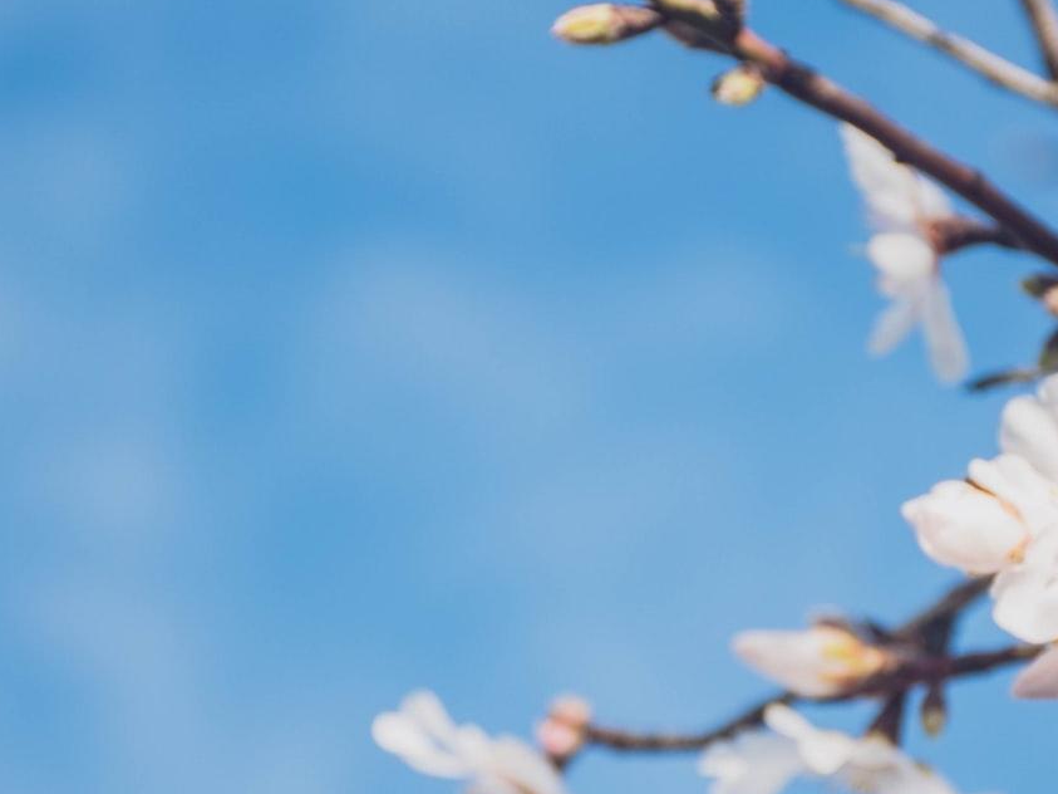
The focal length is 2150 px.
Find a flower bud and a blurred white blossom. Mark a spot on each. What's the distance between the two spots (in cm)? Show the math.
Flower bud: at (811, 657), depth: about 25.9 cm
Blurred white blossom: at (856, 775), depth: about 27.9 cm
Gap across the image: about 1.7 cm
Depth gap = 27.9 - 25.9 = 2.0 cm
Straight-line distance = sqrt(gap across the image^2 + depth gap^2) = sqrt(1.7^2 + 2.0^2) = 2.6 cm
